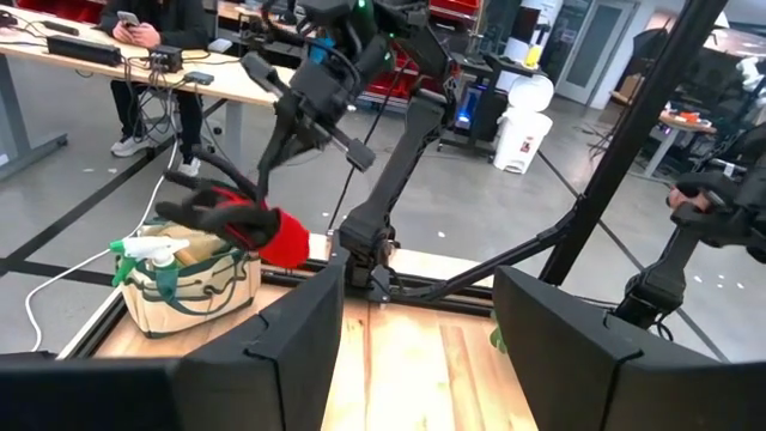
1. left or right to line up w/ the glove located at 259,230?
Left
2. I need the approach-axis distance from the fingertips to the glove located at 259,230.
31.7 centimeters
